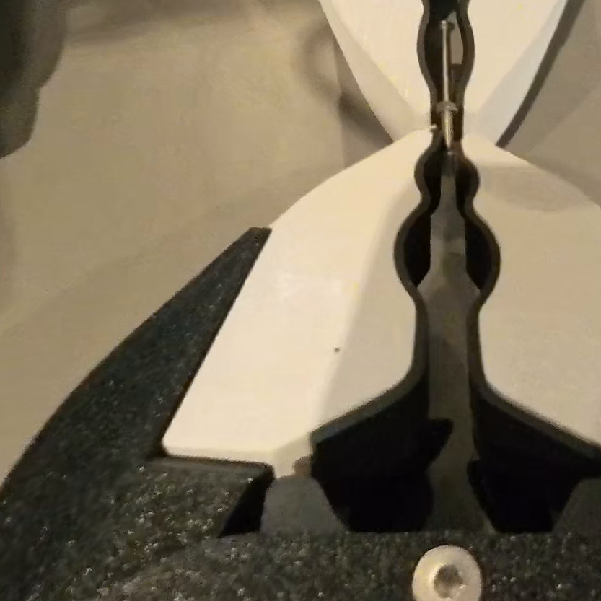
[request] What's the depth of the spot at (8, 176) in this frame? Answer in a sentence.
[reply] Along the camera's viewing axis, the spot at (8, 176) is 18.5 centimeters out.
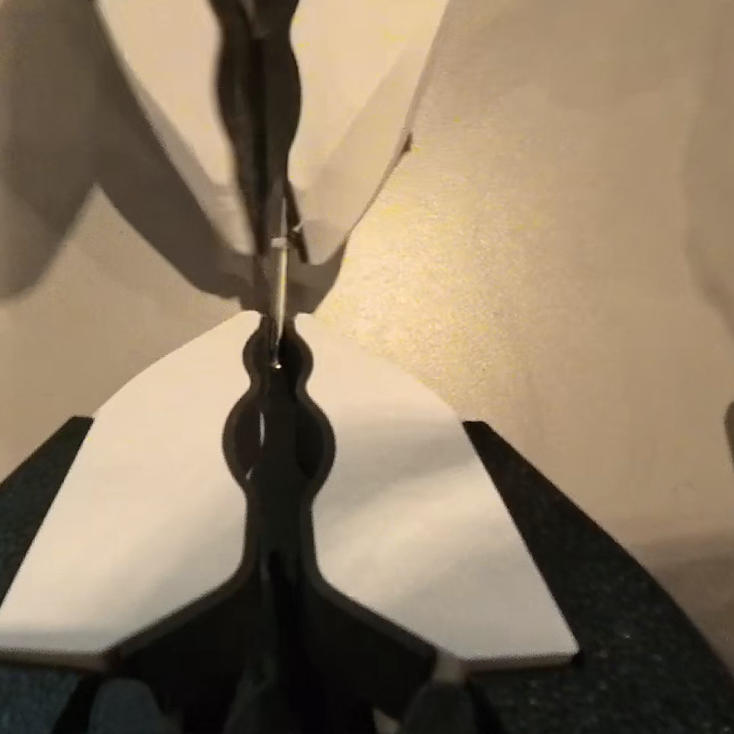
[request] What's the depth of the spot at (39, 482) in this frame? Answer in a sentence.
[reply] Along the camera's viewing axis, the spot at (39, 482) is 7.8 centimeters out.
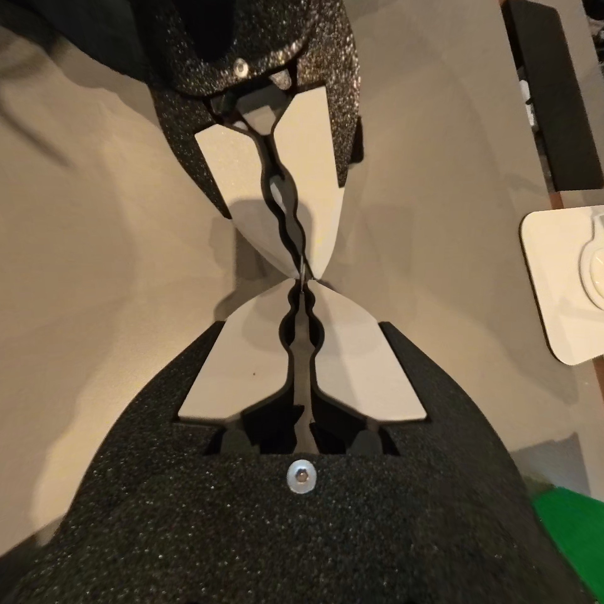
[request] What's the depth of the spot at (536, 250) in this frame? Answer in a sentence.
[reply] Along the camera's viewing axis, the spot at (536, 250) is 27.3 centimeters out.
